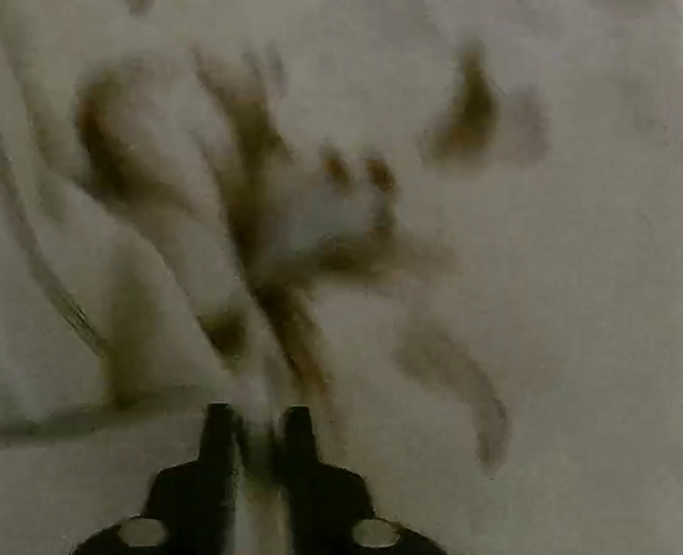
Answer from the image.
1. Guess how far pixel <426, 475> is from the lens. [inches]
6.7 in
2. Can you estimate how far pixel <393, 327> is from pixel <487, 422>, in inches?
1.6 in
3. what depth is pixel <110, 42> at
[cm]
18.5 cm
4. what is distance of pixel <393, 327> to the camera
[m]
0.170 m
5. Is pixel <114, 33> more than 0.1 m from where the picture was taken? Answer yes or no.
Yes
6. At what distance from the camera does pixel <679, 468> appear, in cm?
15.0 cm
